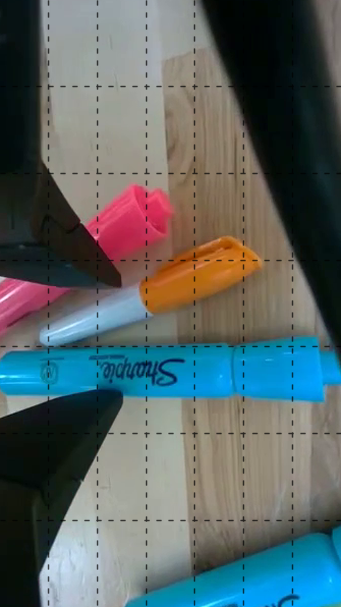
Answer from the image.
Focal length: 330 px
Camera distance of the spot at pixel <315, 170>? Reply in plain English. The camera sees the spot at pixel <315, 170> at a depth of 9.2cm.
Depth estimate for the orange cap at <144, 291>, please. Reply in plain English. The photo places the orange cap at <144, 291> at a depth of 10.6cm.
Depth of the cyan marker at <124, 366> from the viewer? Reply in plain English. The range from the camera to the cyan marker at <124, 366> is 10.9cm.
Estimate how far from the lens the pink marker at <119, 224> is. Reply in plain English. The camera is separated from the pink marker at <119, 224> by 10.6cm.
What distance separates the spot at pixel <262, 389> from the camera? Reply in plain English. From the lens, the spot at pixel <262, 389> is about 9.4cm away.
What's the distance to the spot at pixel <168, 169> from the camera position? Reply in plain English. The range from the camera to the spot at pixel <168, 169> is 10.9cm.
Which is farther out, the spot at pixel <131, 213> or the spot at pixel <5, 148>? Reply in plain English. Checking the spot at pixel <131, 213> against the spot at pixel <5, 148>, the farther from the camera turns out to be the spot at pixel <131, 213>.
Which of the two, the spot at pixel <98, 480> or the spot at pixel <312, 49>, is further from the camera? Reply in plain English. Of the spot at pixel <98, 480> and the spot at pixel <312, 49>, the more distant from the viewpoint is the spot at pixel <98, 480>.
